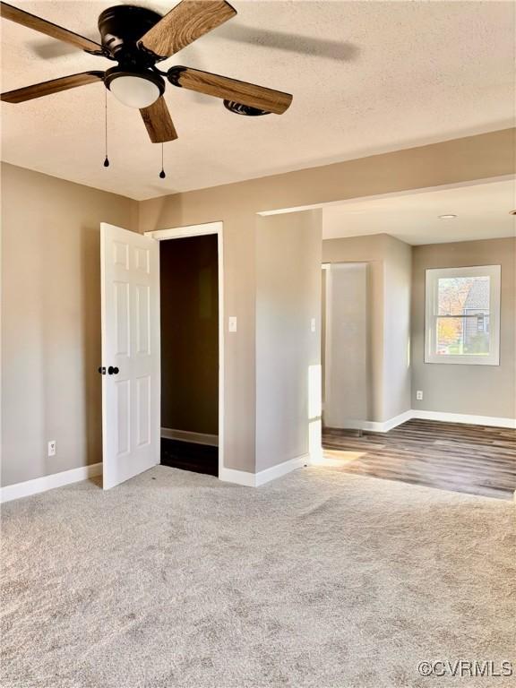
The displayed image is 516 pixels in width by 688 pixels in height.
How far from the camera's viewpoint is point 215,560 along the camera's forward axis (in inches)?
106

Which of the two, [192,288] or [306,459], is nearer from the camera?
[306,459]

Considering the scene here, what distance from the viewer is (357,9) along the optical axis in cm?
182

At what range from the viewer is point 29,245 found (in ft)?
12.2

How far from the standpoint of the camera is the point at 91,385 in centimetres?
425

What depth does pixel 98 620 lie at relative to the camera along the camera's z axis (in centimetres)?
215

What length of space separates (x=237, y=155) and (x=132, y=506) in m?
2.50

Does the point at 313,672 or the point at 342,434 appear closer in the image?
the point at 313,672

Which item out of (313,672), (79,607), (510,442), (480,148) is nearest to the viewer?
(313,672)

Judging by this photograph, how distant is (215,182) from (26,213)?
1439 mm

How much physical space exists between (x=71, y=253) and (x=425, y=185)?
2.71 metres

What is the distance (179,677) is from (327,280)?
4988mm

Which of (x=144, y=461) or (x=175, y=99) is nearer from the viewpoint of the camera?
(x=175, y=99)

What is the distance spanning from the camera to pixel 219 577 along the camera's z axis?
251cm

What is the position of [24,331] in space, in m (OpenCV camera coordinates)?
(-1.72, -0.10, 3.70)

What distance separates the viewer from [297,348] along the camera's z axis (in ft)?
14.6

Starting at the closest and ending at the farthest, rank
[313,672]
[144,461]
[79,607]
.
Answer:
[313,672] → [79,607] → [144,461]

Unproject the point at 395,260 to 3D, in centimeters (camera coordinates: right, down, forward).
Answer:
(174, -106, 638)

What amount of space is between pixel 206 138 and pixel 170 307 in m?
2.89

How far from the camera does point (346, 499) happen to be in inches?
143

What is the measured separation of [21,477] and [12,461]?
0.50 feet

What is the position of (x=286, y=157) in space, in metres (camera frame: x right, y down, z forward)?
(0.19, -1.27, 3.42)

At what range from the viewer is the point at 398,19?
1874 mm
